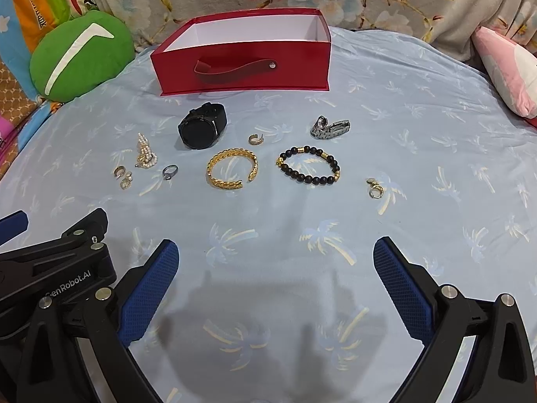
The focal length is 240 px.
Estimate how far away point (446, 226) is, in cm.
20.9
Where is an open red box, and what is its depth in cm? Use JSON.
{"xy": [244, 70], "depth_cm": 36.7}
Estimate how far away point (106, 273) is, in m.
0.085
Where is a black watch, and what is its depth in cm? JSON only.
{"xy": [201, 131], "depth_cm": 28.9}
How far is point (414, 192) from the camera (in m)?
0.244
